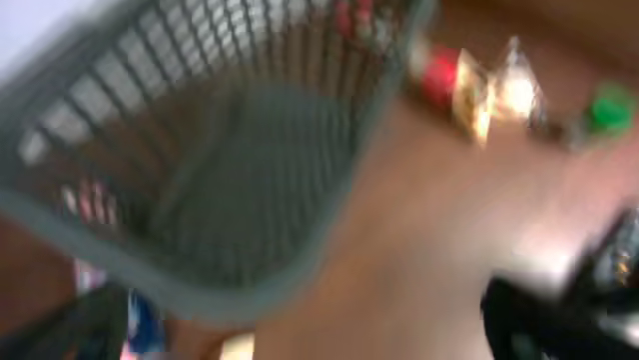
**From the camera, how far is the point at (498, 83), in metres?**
That's 0.615 metres.

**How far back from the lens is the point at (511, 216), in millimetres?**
Roughly 533 millimetres from the viewpoint.

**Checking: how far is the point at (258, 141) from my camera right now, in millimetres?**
Roughly 548 millimetres.

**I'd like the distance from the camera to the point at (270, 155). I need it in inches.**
About 21.1 inches.

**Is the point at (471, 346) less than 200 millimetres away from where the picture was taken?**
no

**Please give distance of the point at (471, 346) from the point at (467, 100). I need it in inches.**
They're about 15.8 inches apart.

